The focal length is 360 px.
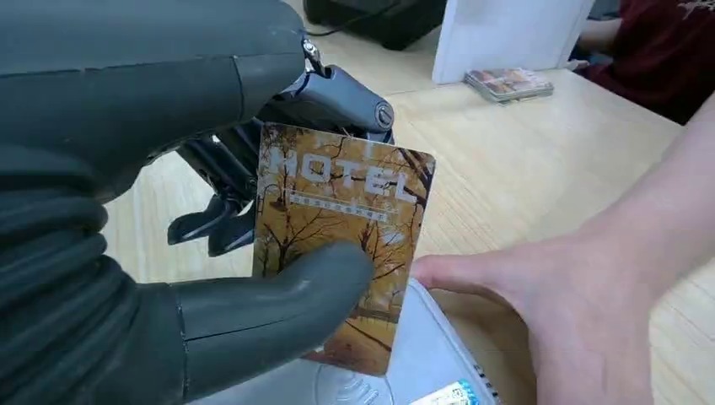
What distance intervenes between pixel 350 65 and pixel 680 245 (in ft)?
1.191

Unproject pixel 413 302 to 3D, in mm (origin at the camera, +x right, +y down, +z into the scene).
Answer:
(20, 40, 146)

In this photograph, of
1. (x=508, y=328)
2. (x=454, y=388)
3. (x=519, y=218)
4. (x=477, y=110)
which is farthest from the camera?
(x=477, y=110)

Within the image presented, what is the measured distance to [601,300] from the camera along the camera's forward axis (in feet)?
0.431

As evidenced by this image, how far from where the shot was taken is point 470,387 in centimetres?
12.2

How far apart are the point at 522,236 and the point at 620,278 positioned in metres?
0.093

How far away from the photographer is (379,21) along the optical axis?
48.0 centimetres

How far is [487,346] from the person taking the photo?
16.8cm

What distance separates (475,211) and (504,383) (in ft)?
0.377

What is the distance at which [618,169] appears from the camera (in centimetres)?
30.9

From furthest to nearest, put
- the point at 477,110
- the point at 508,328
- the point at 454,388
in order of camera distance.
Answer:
the point at 477,110 > the point at 508,328 > the point at 454,388

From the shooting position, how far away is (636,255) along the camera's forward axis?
0.141 m

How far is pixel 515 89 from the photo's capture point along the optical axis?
0.393 metres

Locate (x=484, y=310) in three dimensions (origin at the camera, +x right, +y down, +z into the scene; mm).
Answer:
(61, 54, 182)

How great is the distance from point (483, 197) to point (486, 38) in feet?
0.774

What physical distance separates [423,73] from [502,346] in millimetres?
345

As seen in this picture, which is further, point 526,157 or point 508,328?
point 526,157

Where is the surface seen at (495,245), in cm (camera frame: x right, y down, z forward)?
(8.1, 2.5, 22.0)

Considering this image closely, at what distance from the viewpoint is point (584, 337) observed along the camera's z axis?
0.127 meters

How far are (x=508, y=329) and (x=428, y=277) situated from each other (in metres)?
0.052

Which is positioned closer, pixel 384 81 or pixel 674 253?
pixel 674 253

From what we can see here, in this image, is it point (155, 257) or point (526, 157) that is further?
point (526, 157)

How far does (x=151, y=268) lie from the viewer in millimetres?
189
